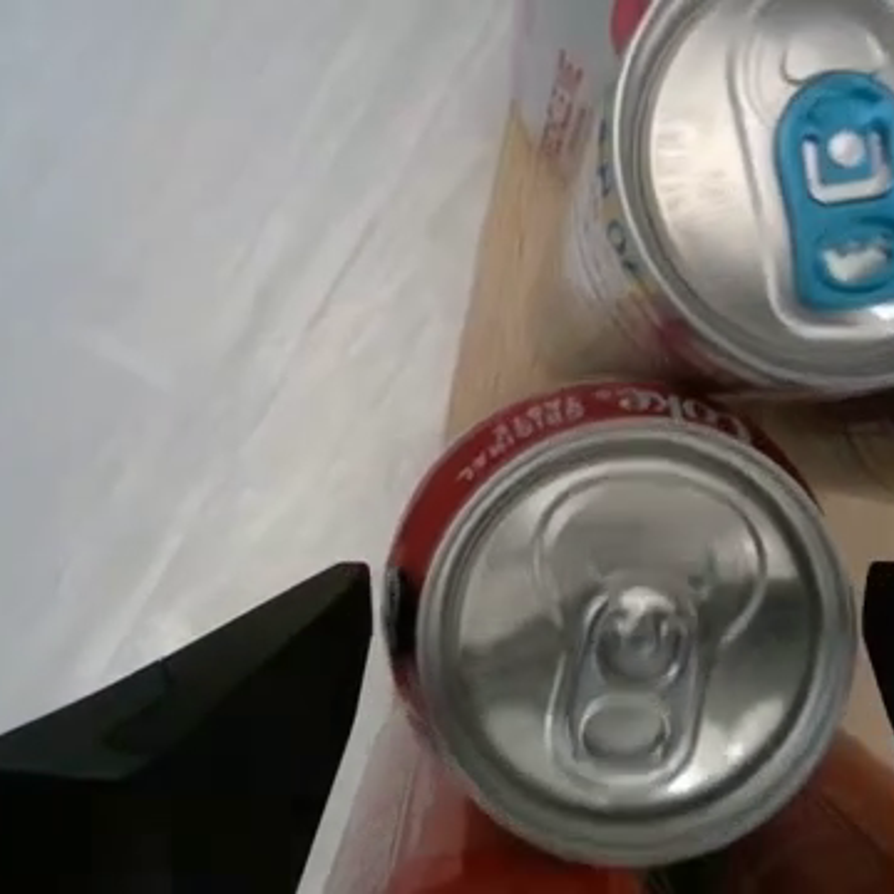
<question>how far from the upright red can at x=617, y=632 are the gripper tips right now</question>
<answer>1.3 cm</answer>
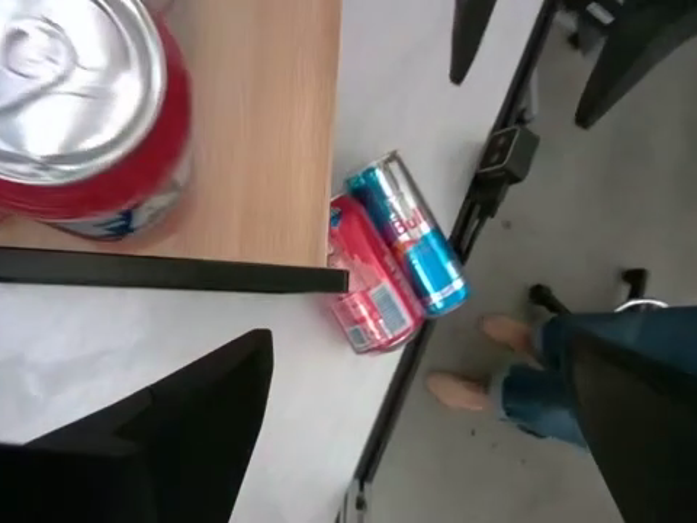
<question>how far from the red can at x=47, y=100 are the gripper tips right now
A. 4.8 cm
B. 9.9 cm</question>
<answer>B</answer>
